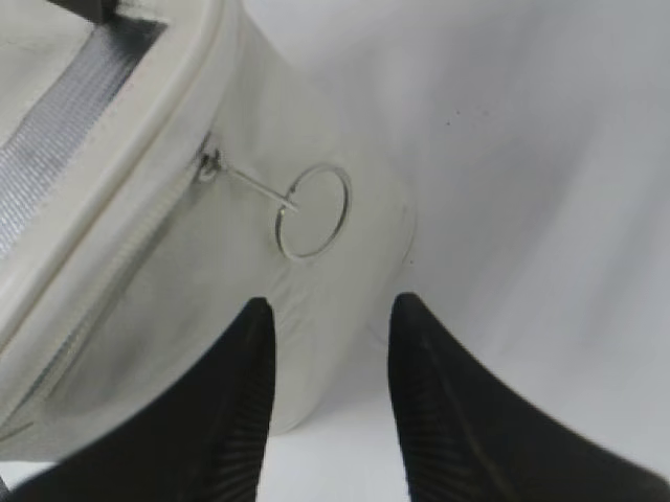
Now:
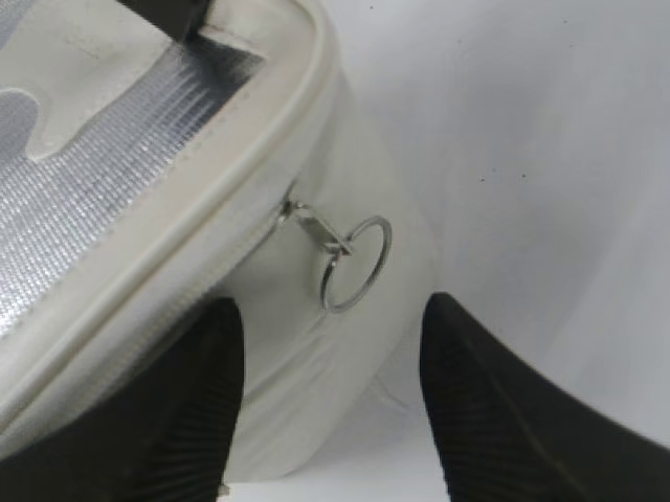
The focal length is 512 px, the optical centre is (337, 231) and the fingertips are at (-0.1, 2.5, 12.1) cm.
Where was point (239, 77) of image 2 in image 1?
[147, 46]
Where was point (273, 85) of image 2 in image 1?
[174, 45]
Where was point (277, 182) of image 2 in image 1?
[189, 136]
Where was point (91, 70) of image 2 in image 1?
[30, 64]
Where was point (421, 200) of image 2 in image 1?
[389, 150]
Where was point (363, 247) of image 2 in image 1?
[315, 196]
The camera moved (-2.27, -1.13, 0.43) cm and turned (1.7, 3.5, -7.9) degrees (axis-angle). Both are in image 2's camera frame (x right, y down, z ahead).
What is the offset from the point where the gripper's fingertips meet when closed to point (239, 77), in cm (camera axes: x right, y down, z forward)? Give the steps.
In image 1: (147, 46)
Lens distortion: small
With the camera's turn undone = (147, 46) rotated by (-1.7, -3.5, 7.9) degrees = (140, 32)
Parallax in x = 140 - 239 = -99 px
Pixels from centre = 140 - 337 = -197 px
Depth = (focal length · move right - pixels from centre · move ahead) / parallax = (512 · (-2.27) - (-197) · 0.43) / (-99) = (-1162.24 - (-84.71)) / (-99) = -1077.53 / (-99) = 10.9 cm
Right of the camera = (x - centre x) · depth / focal length = (239 - 337) · 10.9 / 512 = -2.1 cm
Down from the camera = (y - centre y) · depth / focal length = (77 - 231) · 10.9 / 512 = -3.3 cm
From the fingertips = (right, down, depth) - fingertips = (-2.1, -3.3, 10.9) - (-0.1, 2.5, 12.1) = (-2.0, -5.8, -1.2) cm
Would the fingertips close on that exact spot? no
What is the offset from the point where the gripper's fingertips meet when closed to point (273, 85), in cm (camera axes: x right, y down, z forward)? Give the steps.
In image 1: (174, 45)
Lens distortion: small
With the camera's turn undone = (174, 45) rotated by (-1.7, -3.5, 7.9) degrees = (168, 36)
Parallax in x = 168 - 273 = -105 px
Pixels from centre = 168 - 337 = -169 px
Depth = (focal length · move right - pixels from centre · move ahead) / parallax = (512 · (-2.27) - (-169) · 0.43) / (-105) = (-1162.24 - (-72.67)) / (-105) = -1089.57 / (-105) = 10.4 cm
Right of the camera = (x - centre x) · depth / focal length = (273 - 337) · 10.4 / 512 = -1.3 cm
Down from the camera = (y - centre y) · depth / focal length = (85 - 231) · 10.4 / 512 = -3.0 cm
From the fingertips = (right, down, depth) - fingertips = (-1.3, -3.0, 10.4) - (-0.1, 2.5, 12.1) = (-1.2, -5.5, -1.7) cm
Would the fingertips close on that exact spot? no
